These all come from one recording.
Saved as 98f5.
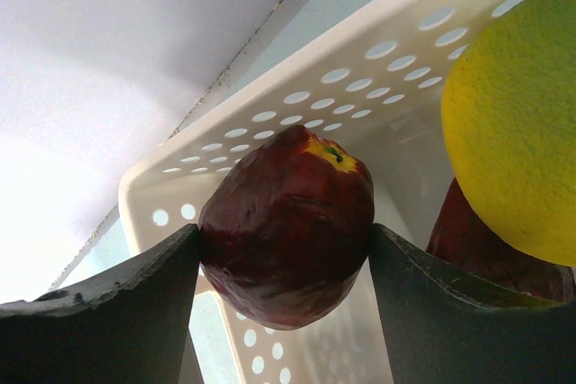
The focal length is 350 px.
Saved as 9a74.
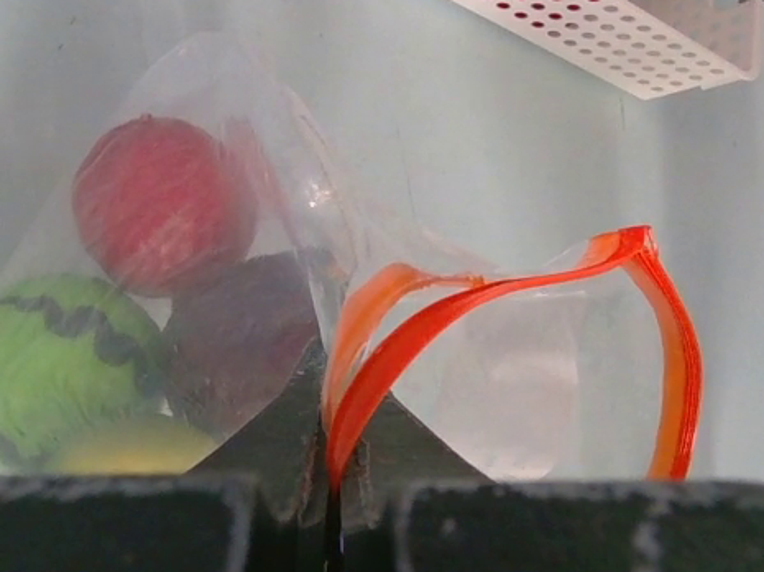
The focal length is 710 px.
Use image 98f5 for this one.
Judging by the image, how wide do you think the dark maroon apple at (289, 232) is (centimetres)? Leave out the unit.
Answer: 6.1
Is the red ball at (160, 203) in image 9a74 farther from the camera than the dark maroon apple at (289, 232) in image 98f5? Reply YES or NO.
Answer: YES
